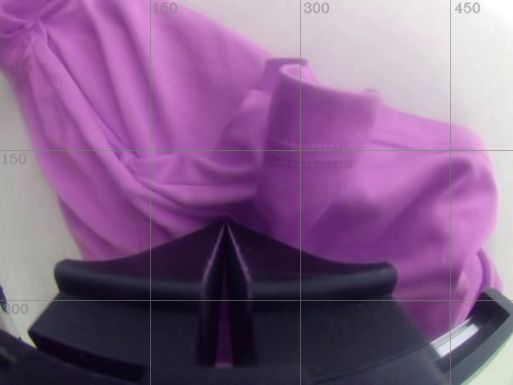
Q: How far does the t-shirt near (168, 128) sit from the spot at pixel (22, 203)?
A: 209 millimeters
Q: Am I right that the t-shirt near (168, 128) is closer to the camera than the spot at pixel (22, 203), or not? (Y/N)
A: Y
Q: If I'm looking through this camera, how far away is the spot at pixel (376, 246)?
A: 84 millimeters
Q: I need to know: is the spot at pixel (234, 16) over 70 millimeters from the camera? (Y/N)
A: Y
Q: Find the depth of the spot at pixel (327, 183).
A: 76 millimeters
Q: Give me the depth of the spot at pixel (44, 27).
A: 138 millimeters
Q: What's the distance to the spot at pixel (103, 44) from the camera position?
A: 123 millimeters
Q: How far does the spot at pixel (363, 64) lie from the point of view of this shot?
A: 103 millimeters
